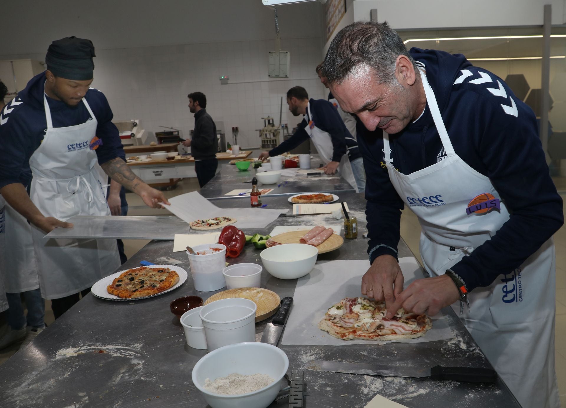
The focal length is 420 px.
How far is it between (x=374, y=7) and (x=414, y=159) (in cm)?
406

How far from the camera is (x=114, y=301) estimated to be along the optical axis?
1453mm

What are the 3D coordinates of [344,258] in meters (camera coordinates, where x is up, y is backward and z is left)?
(-0.23, -1.71, -0.25)

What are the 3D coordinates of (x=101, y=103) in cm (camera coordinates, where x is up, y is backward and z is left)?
(61, -257, 111)

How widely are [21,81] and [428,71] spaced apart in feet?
31.1

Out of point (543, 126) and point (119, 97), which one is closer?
point (543, 126)

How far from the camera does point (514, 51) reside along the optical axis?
17.0 feet

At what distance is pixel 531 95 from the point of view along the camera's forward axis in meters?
5.44

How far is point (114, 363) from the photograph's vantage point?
3.53 ft

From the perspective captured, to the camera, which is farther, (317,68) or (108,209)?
(317,68)

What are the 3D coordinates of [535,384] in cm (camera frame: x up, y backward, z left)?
(-59, -138, -83)

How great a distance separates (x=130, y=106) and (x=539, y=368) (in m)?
9.36

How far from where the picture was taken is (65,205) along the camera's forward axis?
8.11 feet

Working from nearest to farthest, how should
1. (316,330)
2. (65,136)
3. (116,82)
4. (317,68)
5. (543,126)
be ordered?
(316,330), (65,136), (317,68), (543,126), (116,82)

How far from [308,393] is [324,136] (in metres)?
3.80

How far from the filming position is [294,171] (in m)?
4.26

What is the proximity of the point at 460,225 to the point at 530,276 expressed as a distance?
11.6 inches

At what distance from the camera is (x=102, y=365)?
42.2 inches

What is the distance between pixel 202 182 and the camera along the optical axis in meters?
6.32

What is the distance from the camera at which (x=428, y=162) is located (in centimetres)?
131

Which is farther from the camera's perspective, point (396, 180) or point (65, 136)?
point (65, 136)

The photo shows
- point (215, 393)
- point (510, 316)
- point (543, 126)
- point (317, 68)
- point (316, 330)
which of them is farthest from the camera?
point (543, 126)

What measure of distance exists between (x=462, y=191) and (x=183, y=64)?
28.9ft
